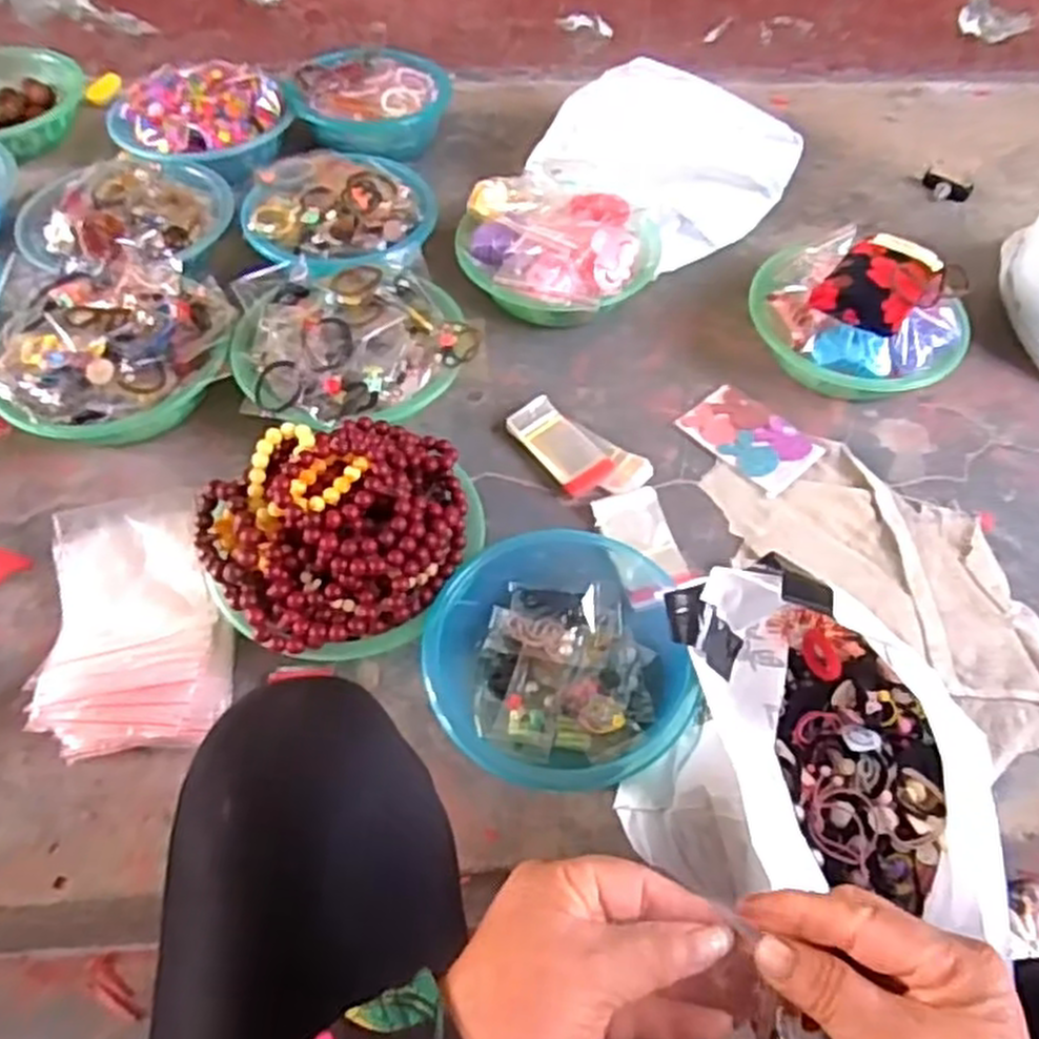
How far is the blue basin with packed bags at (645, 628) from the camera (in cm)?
72.5
